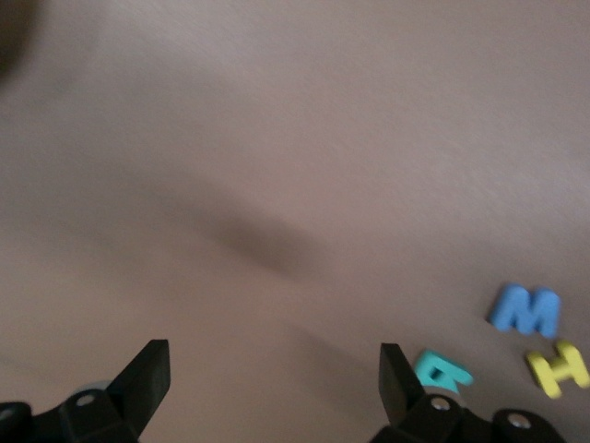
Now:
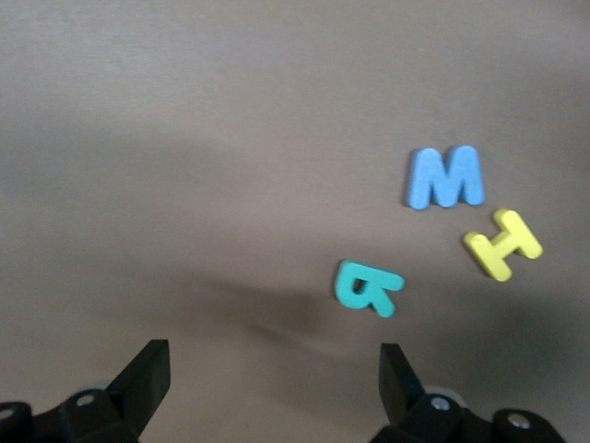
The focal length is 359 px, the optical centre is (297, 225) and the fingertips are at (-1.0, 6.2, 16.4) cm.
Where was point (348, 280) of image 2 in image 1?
[428, 367]
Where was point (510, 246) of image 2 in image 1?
[565, 374]
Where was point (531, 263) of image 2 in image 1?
[580, 391]
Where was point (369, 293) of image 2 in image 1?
[442, 381]
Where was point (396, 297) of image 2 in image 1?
[463, 389]
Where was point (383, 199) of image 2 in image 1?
[471, 313]
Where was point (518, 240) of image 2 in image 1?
[574, 372]
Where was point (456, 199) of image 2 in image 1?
[532, 330]
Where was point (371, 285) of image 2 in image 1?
[446, 376]
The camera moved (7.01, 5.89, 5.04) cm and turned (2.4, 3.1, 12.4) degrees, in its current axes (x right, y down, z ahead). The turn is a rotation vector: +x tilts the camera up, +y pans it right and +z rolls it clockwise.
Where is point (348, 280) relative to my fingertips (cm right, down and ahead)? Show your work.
In image 1: (428, 367)
Lens distortion: small
Without the rotation = (428, 367) rotated by (-2.4, -3.1, -12.4) degrees = (437, 352)
Shift in x = 437 - 348 = 89 px
Pixels from centre = 437 - 297 = 140 px
Depth = (focal length · move right - pixels from centre · move ahead) / shift = (359 · 7.01 - 140 · 5.04) / 89 = (2516.59 - 705.6) / 89 = 1810.99 / 89 = 20.3 cm
Right of the camera = (x - centre x) · depth / focal length = (348 - 297) · 20.3 / 359 = 2.9 cm
Down from the camera = (y - centre y) · depth / focal length = (280 - 225) · 20.3 / 359 = 3.1 cm
Offset = (right, down, depth) - fingertips = (2.9, 3.1, 20.3) - (-1.0, 6.2, 16.4) = (3.9, -3.1, 3.9) cm
Between the fingers? no
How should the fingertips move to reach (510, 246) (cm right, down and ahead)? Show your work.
In image 1: (565, 374)
Lens distortion: small
Without the rotation = (565, 374) rotated by (-2.4, -3.1, -12.4) degrees = (566, 328)
Shift in y = 328 - 246 = 82 px
Pixels from centre = 328 - 225 = 103 px
Depth = (focal length · move down - pixels from centre · move ahead) / shift = (359 · 5.89 - 103 · 5.04) / 82 = (2114.51 - 519.12) / 82 = 1595.39 / 82 = 19.5 cm
Right of the camera = (x - centre x) · depth / focal length = (510 - 297) · 19.5 / 359 = 11.6 cm
Down from the camera = (y - centre y) · depth / focal length = (246 - 225) · 19.5 / 359 = 1.1 cm
Offset = (right, down, depth) - fingertips = (11.6, 1.1, 19.5) - (-1.0, 6.2, 16.4) = (12.6, -5.1, 3.1) cm
Between the fingers? no
